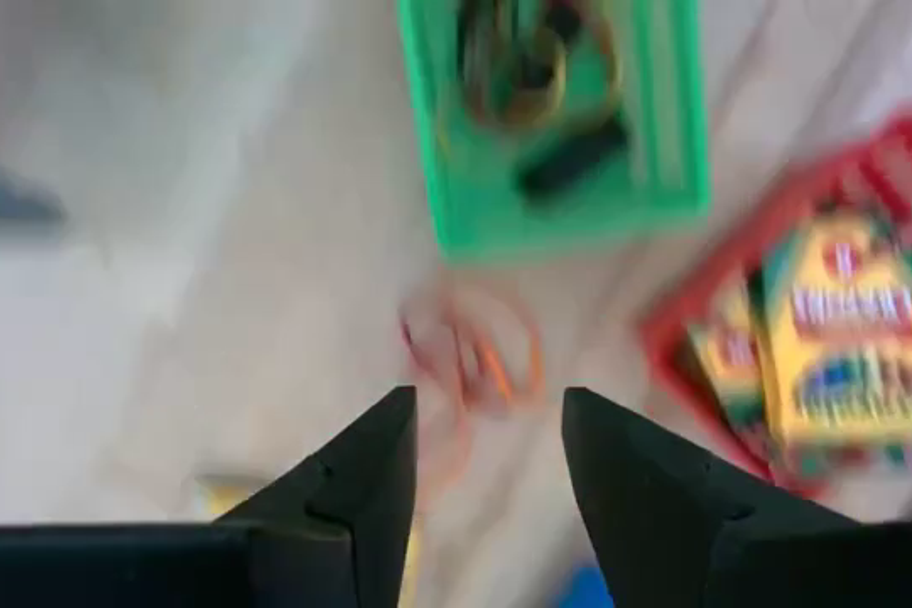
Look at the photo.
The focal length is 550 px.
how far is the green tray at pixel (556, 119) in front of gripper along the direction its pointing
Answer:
17.8cm
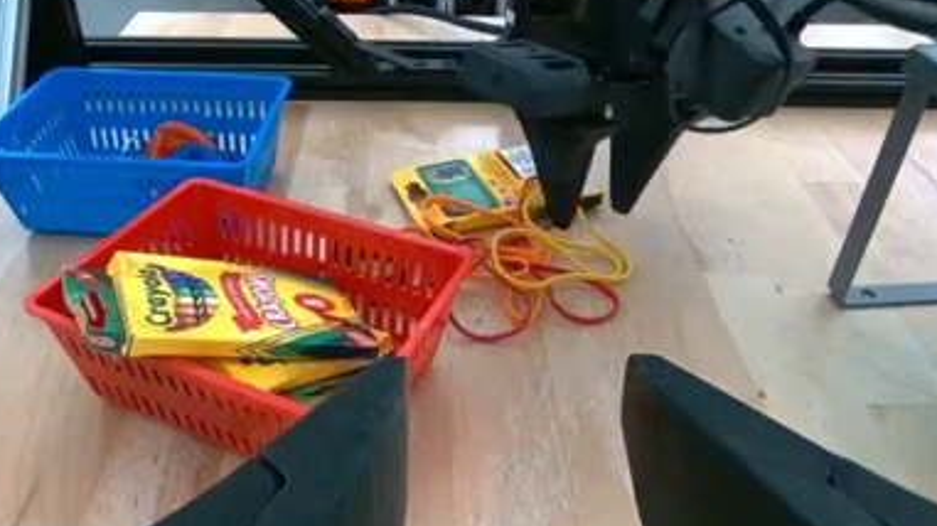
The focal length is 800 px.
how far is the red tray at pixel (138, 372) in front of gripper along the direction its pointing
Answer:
17.9cm
